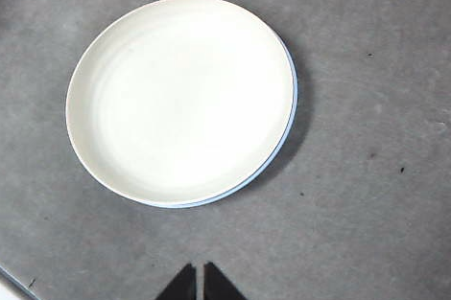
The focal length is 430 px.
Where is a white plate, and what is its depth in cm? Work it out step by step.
Pixel: (181, 100)
Opposite edges: (66, 102), (296, 102)
Size in the image = 296 - 66 = 230 px
Real size ~ 21.2 cm
Distance = focal length * real size / size in the image = 430 * 21.2 / 230 = 39.6 cm
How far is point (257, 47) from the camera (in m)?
0.39
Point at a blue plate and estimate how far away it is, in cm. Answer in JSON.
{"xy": [291, 100], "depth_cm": 36.0}
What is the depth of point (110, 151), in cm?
40.2
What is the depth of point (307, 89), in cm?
38.4
